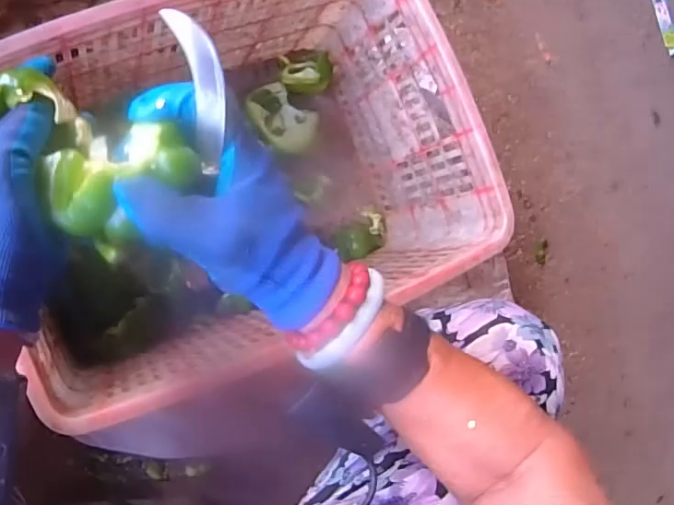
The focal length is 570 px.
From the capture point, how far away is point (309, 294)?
0.313 m

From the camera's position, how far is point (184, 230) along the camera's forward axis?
27.6 centimetres

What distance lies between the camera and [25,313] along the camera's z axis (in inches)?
10.70

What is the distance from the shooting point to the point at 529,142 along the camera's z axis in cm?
100.8

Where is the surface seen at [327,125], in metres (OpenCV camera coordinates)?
(-0.011, -0.177, 0.790)

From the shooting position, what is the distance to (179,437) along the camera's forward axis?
72.8 cm

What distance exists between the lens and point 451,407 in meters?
0.326

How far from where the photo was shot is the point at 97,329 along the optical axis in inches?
26.24

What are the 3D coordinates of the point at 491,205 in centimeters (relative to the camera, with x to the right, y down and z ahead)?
(17.2, -4.8, 61.1)

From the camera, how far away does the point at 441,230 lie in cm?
71.8

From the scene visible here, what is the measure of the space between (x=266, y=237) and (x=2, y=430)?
0.163 m

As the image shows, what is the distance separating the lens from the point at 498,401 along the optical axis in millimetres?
331

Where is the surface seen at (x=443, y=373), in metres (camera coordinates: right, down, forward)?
(0.066, 0.071, 0.332)
